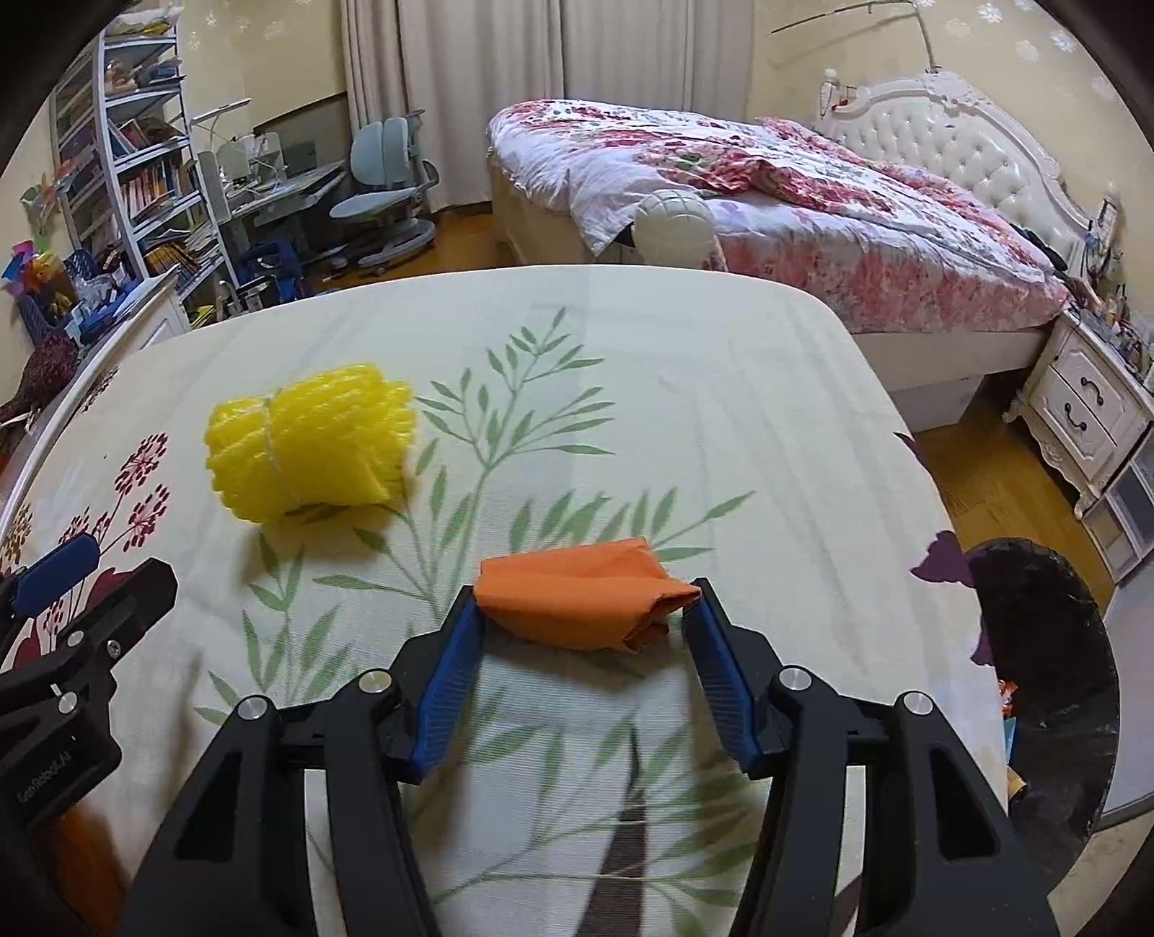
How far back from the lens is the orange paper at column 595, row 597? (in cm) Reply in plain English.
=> The depth is 10.2cm.
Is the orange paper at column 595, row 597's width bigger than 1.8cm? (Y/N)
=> Y
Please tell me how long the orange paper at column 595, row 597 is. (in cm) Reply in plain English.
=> Around 5.3cm, longest side.
